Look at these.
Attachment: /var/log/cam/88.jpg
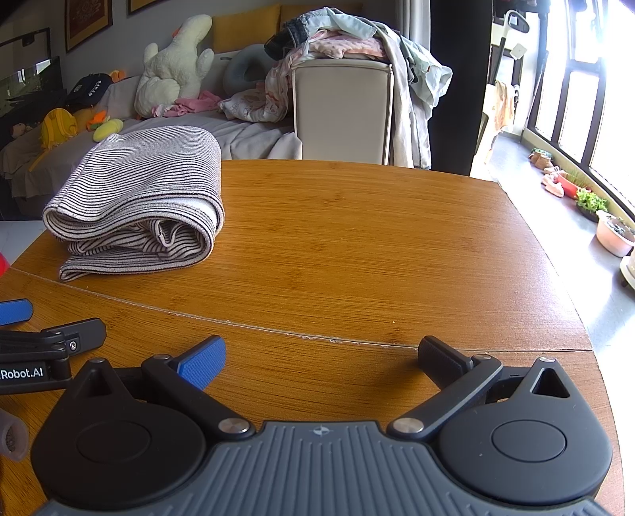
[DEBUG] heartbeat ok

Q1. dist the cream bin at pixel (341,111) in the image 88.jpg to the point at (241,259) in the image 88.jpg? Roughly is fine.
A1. 58 cm.

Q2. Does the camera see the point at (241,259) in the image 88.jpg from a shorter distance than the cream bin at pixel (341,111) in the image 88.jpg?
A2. Yes.

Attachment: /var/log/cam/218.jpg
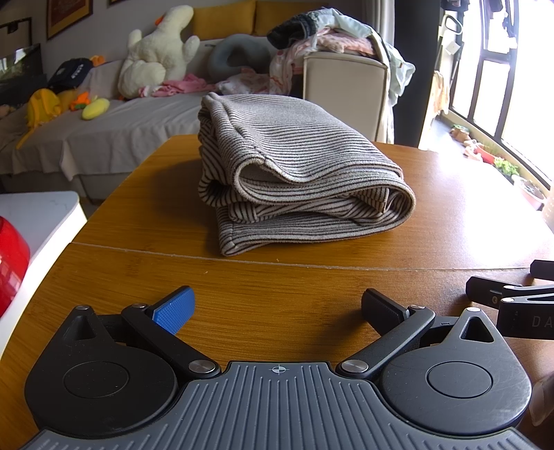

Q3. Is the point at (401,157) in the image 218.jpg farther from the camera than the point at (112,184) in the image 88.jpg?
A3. Yes.

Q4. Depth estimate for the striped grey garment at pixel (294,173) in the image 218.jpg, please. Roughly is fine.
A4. 18 cm.

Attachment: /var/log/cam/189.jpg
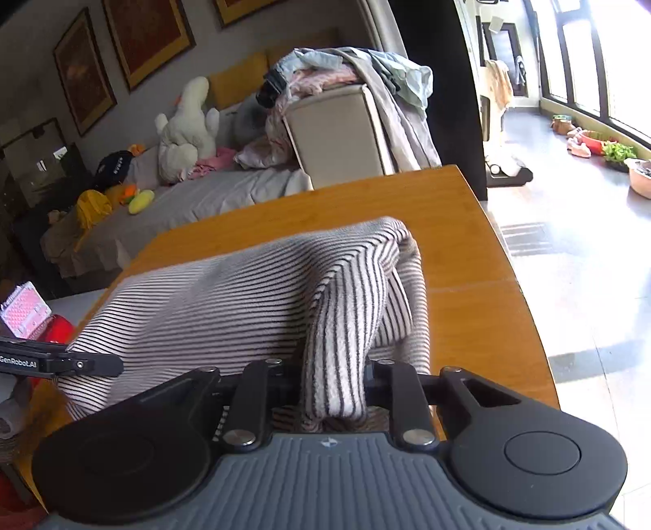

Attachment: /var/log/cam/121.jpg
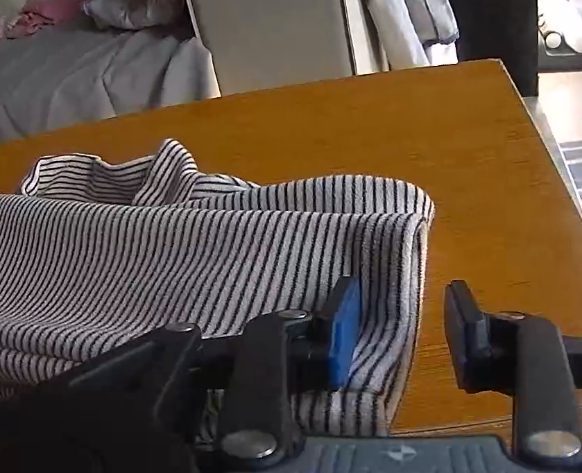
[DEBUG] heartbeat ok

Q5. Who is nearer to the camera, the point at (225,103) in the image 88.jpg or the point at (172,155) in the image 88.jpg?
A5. The point at (172,155) in the image 88.jpg.

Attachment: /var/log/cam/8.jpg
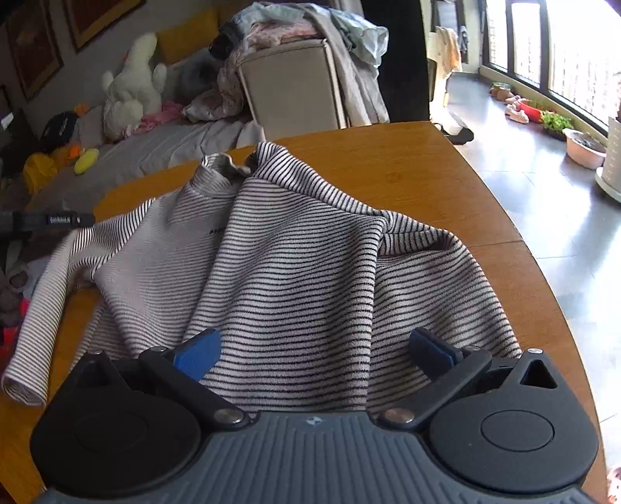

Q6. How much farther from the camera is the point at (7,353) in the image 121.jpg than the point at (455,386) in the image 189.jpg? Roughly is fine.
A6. 7 cm.

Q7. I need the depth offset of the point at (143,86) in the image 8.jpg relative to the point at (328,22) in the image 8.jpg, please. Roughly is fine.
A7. 45 cm.

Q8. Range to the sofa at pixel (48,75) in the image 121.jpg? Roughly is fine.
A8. 88 cm.

